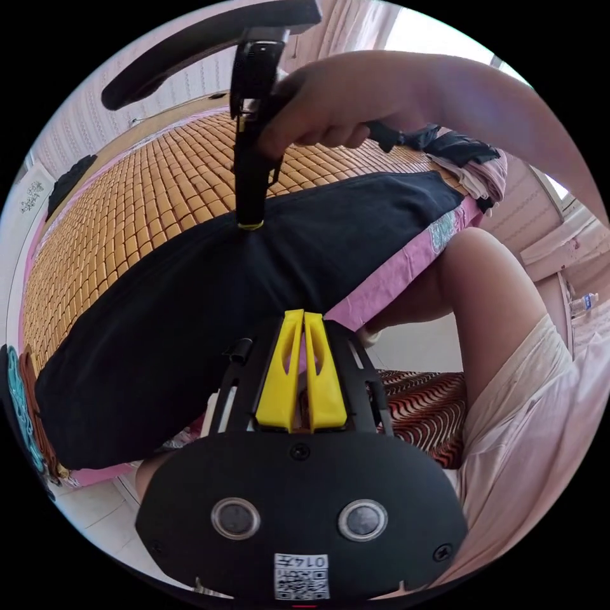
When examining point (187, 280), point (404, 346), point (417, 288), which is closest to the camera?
point (187, 280)

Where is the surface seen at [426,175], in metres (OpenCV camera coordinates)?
(0.302, -0.348, 0.316)

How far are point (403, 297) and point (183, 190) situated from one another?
0.557m

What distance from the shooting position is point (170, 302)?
0.162m

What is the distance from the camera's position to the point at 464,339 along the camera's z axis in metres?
0.235

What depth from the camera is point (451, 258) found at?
0.279 meters

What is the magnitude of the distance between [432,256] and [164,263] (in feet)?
1.412

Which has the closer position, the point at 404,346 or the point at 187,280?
the point at 187,280

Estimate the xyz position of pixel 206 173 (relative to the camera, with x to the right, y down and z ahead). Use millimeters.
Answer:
(-194, -260, 246)

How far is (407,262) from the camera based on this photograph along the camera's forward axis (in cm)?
24.8

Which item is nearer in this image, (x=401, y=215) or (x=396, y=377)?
(x=401, y=215)

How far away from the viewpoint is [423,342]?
831 mm

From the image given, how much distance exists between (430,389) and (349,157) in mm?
513

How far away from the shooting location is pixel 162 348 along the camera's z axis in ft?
0.492

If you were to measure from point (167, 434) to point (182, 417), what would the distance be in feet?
0.141

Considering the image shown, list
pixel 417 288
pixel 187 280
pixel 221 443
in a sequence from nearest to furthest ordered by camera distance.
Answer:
pixel 221 443 → pixel 187 280 → pixel 417 288

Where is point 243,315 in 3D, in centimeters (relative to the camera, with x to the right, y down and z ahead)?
(-6.5, 0.5, 17.3)

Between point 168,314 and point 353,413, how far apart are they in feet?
0.648

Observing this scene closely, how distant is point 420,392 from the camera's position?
0.951ft

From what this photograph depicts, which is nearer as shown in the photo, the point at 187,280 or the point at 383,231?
the point at 187,280

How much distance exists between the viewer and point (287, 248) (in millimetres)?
194

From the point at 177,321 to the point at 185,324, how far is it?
1.1cm

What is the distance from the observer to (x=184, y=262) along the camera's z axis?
178 millimetres
